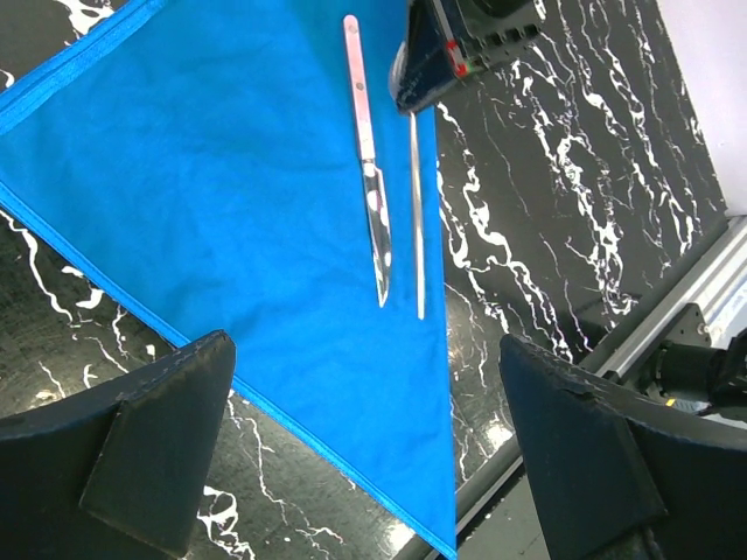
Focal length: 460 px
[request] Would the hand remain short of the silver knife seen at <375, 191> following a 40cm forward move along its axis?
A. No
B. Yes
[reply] A
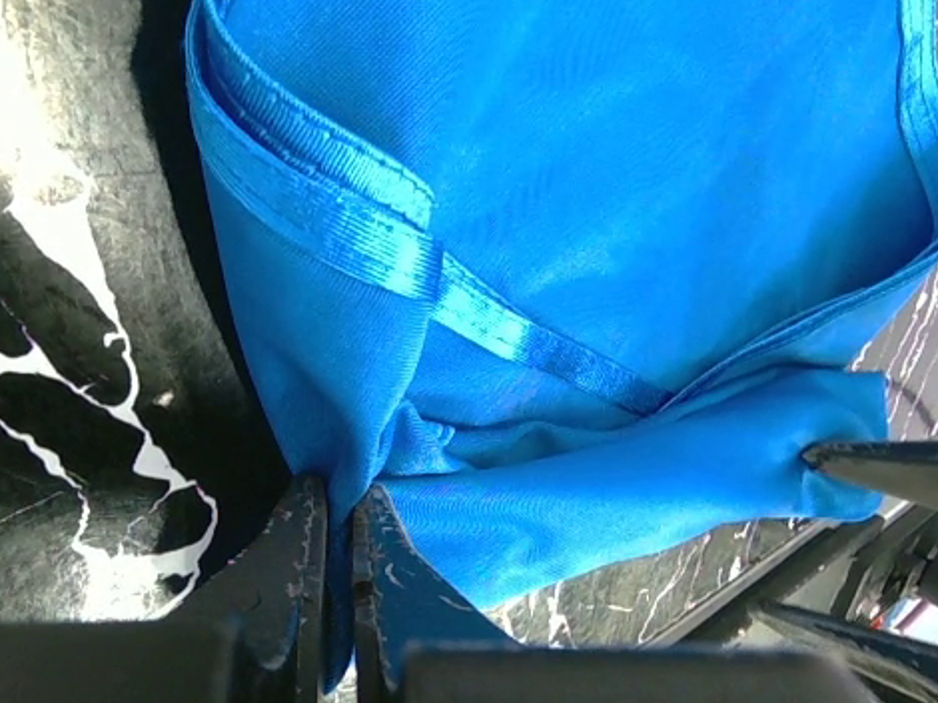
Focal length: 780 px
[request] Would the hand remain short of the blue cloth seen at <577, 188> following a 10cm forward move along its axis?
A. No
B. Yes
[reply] A
